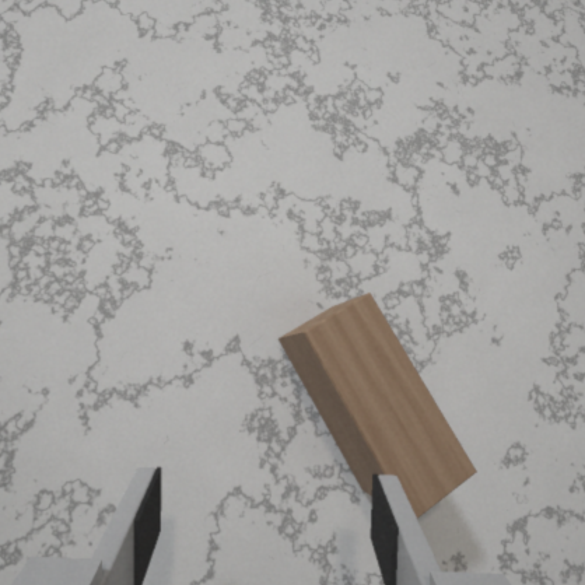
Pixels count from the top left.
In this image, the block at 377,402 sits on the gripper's right.
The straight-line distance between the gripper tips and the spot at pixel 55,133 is 19.8 centimeters.
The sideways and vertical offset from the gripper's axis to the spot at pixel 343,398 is 3.0 centimeters right and 2.2 centimeters up.
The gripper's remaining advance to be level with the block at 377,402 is 3.4 centimeters.
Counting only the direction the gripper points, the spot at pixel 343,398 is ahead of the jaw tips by 3.2 centimeters.
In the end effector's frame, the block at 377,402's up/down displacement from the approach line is 2.0 centimeters up.
